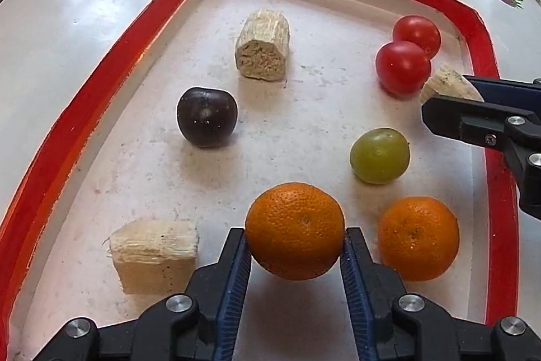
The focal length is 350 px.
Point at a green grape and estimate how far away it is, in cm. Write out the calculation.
Location: (380, 155)
Edge pixels: (379, 127), (379, 185)
Size in the image = 185 - 127 = 58 px
Real size ~ 2.6 cm
Distance from the camera = focal length * real size / size in the image = 350 * 2.6 / 58 = 15.7 cm
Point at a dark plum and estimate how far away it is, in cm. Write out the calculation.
Location: (206, 116)
Edge pixels: (203, 148), (209, 88)
Size in the image = sqrt((209 - 203)**2 + (148 - 88)**2) = 60 px
Real size ~ 2.6 cm
Distance from the camera = focal length * real size / size in the image = 350 * 2.6 / 60 = 15.2 cm
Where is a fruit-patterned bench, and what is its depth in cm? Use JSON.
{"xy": [48, 28], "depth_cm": 18.4}
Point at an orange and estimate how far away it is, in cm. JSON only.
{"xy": [295, 230], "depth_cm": 10.5}
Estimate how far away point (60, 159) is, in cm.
12.4
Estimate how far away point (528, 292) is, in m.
0.145
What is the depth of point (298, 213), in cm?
10.7
